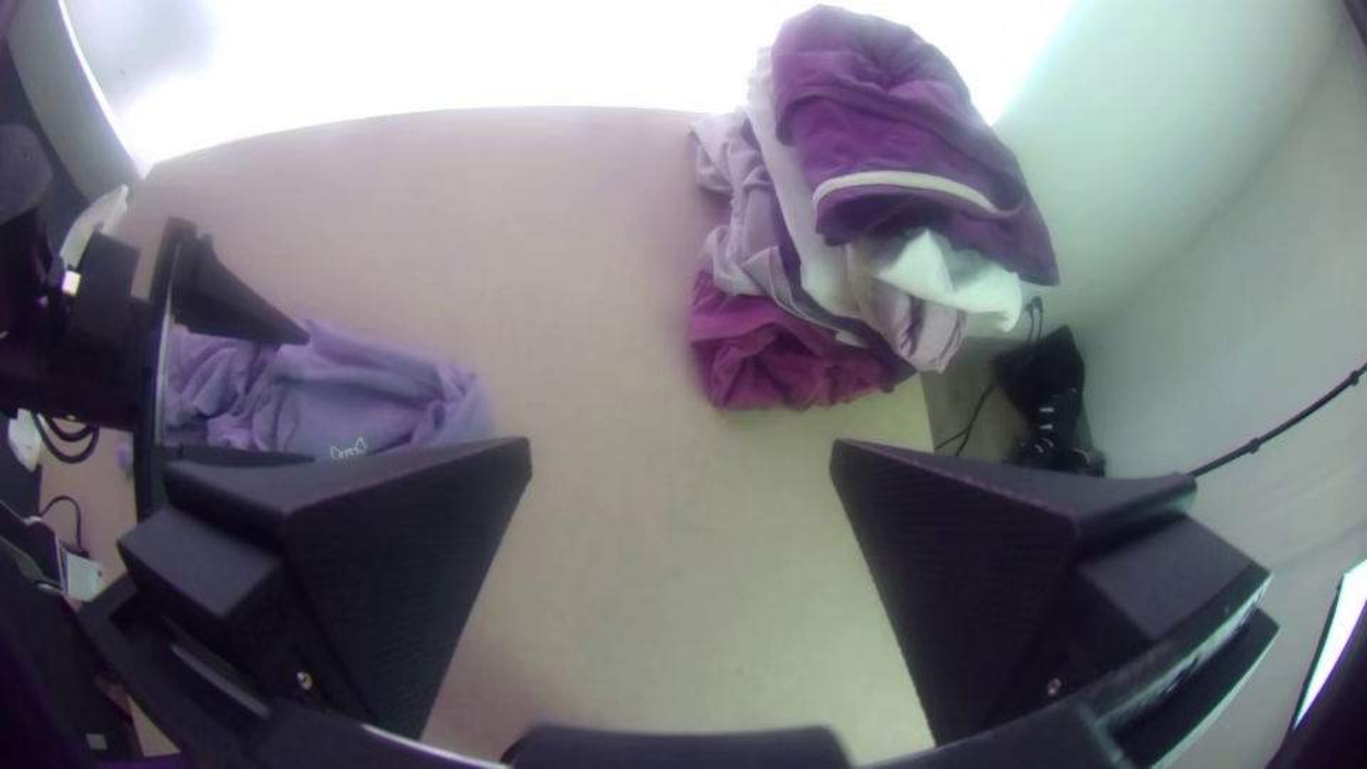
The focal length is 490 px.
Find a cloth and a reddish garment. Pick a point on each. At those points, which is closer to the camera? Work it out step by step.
Cloth: pixel (909, 167), depth: about 26.5 cm
Reddish garment: pixel (776, 362), depth: about 37.0 cm
Compare the depths: 26.5 < 37.0
Closer to the camera: cloth
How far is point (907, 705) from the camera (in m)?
0.268
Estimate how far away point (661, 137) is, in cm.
52.2
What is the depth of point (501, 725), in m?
0.239
